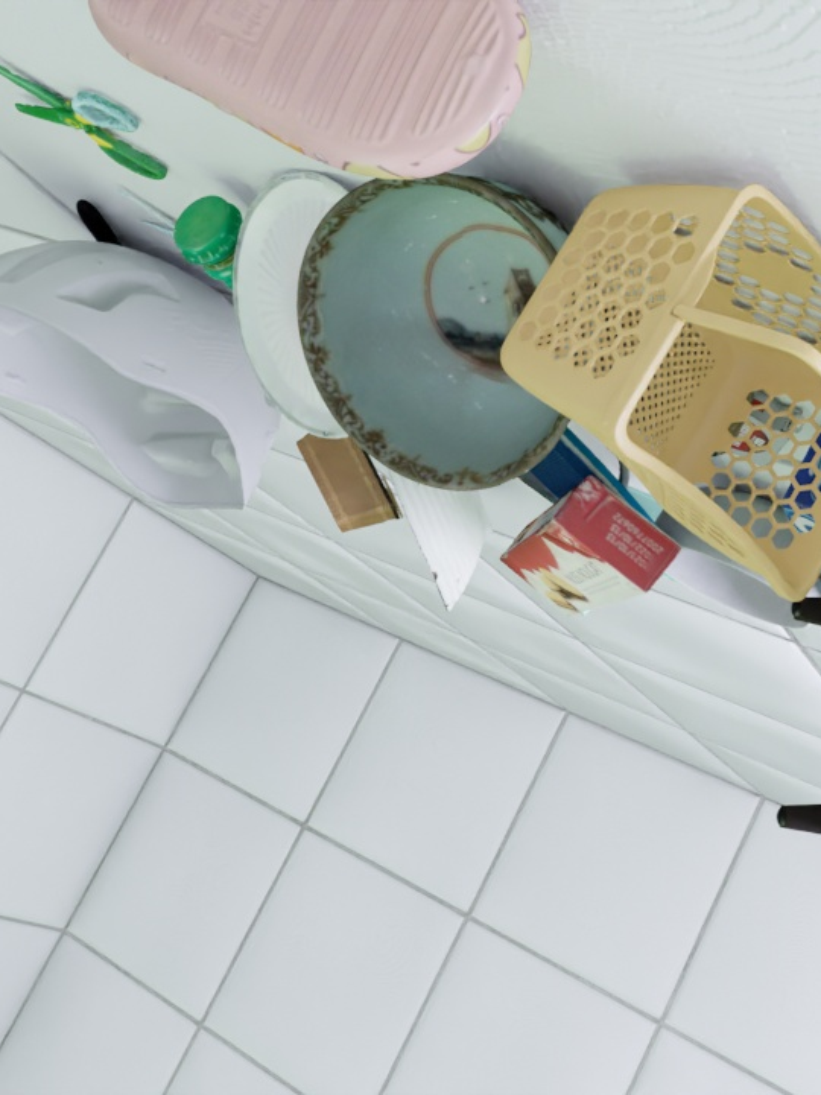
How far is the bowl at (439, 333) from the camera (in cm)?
72.0
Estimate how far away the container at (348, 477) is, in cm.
131.8
